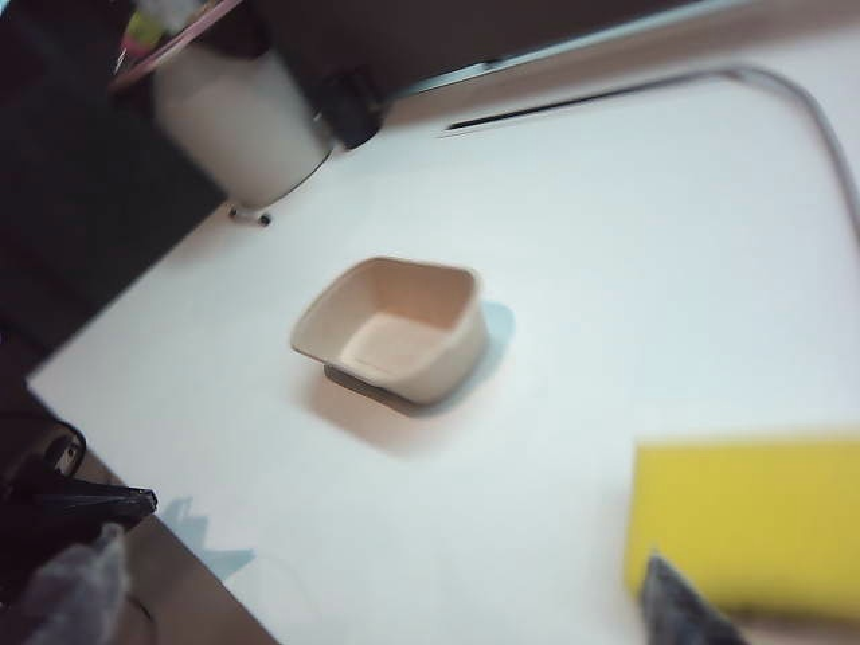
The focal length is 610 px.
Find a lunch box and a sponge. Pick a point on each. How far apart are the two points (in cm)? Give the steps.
Lunch box: at (457, 282), depth ≈ 46.7 cm
Sponge: at (753, 516), depth ≈ 24.2 cm
Difference in the image plane ≈ 15.2 cm
Depth difference = 46.7 - 24.2 = 22.5 cm
Straight-line distance = √(difference in the image plane² + depth difference²) = √(15.2² + 22.5²) = 27.2 cm
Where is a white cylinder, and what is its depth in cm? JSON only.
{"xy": [243, 121], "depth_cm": 90.0}
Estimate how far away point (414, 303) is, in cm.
53.8
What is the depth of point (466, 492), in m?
0.366
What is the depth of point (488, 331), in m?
0.461
